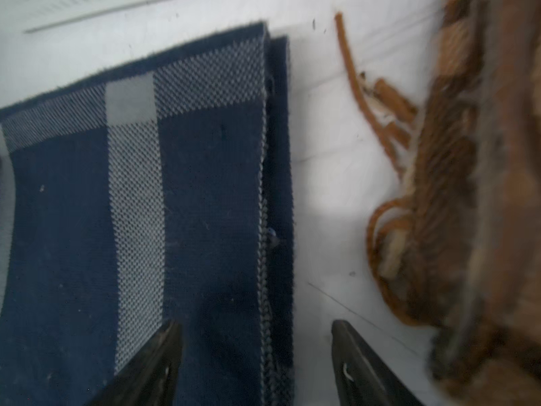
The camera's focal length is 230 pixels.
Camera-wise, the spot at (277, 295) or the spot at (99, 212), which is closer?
The spot at (277, 295)
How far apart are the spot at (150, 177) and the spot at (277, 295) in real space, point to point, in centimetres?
About 8.5 cm
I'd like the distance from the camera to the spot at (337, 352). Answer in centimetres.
About 9.0 cm
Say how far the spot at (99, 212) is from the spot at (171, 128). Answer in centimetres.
About 6.6 cm
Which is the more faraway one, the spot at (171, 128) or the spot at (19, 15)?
The spot at (19, 15)
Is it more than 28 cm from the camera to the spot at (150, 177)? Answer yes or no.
No
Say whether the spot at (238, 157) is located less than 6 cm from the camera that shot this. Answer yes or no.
No
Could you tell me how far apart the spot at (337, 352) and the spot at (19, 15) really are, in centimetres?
About 37.3 cm
